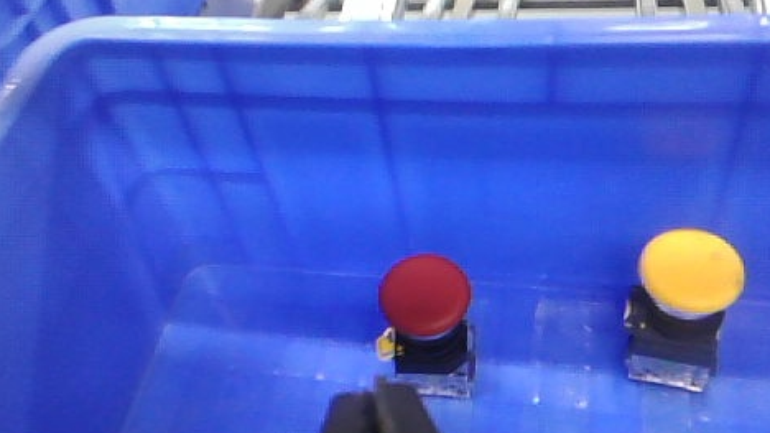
> Quick check: width of the red button in millimeters?
36 mm
> What's the range from the camera to the red button in millimeters?
322 mm
